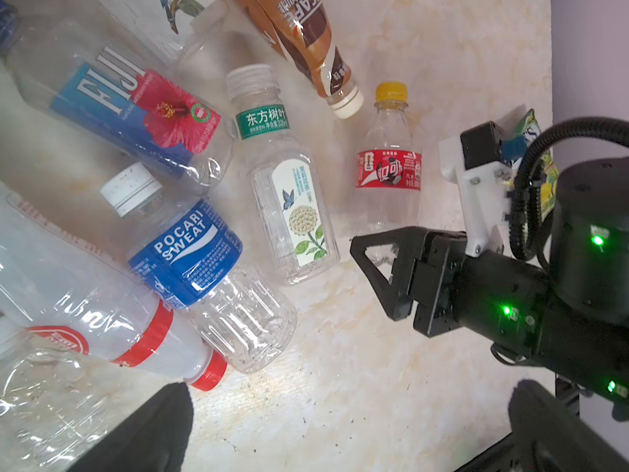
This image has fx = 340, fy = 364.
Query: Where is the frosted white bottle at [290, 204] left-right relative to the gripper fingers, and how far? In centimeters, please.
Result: 4 cm to the left
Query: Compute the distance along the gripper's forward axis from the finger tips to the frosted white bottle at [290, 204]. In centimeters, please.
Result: 18 cm
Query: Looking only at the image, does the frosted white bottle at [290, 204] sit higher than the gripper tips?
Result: yes
